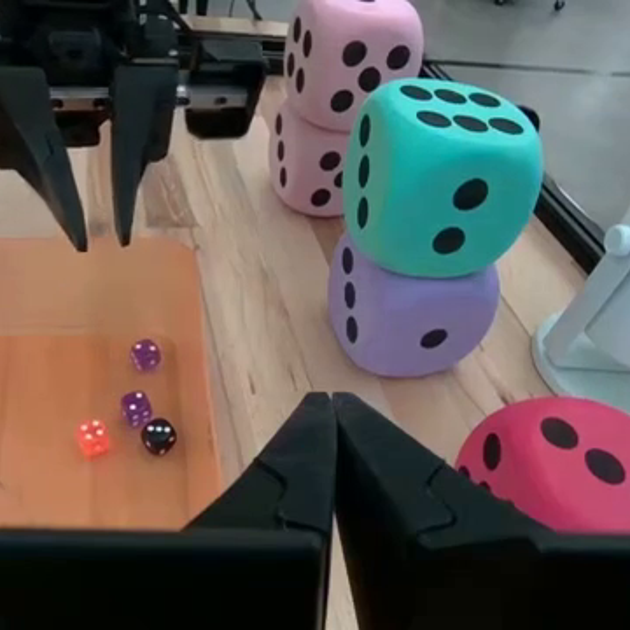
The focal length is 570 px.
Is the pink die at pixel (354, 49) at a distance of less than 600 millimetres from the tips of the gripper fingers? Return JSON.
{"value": true}

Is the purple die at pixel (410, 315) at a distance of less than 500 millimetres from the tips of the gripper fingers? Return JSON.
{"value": true}

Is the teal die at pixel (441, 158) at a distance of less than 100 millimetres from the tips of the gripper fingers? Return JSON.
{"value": false}

